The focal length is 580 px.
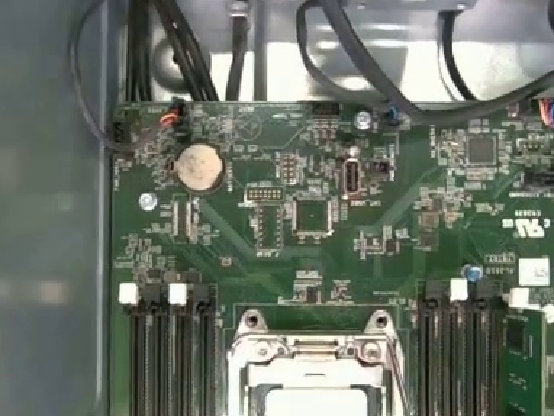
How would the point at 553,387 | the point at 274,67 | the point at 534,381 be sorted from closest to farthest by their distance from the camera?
the point at 534,381 → the point at 553,387 → the point at 274,67

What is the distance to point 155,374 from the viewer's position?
0.802ft

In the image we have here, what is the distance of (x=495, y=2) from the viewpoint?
27.2 cm

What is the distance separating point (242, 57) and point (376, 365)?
6.03 inches

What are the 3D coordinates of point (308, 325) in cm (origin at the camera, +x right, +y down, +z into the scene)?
(1.4, 5.1, 24.7)

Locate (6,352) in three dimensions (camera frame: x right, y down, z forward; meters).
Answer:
(-0.081, 0.043, 0.170)

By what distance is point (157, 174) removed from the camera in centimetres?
25.7

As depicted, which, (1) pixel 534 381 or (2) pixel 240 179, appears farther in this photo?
(2) pixel 240 179

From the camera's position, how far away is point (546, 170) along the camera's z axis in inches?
9.79

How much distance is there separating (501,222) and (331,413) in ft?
0.360

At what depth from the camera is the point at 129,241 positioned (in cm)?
25.4

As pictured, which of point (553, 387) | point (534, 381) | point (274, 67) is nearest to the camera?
point (534, 381)

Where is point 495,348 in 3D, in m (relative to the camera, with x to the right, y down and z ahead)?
(0.092, 0.059, 0.237)

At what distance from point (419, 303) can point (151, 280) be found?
117mm

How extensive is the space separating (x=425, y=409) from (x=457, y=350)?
2.9 centimetres

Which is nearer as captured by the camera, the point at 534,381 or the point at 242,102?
the point at 534,381

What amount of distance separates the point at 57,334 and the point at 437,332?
152mm

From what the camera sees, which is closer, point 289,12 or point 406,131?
point 406,131

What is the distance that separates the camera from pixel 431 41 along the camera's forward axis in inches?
10.63

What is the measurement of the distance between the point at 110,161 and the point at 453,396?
7.11 inches

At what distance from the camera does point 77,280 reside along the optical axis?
8.84 inches

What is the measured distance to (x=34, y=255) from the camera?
18.9cm

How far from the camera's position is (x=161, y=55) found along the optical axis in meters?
0.278
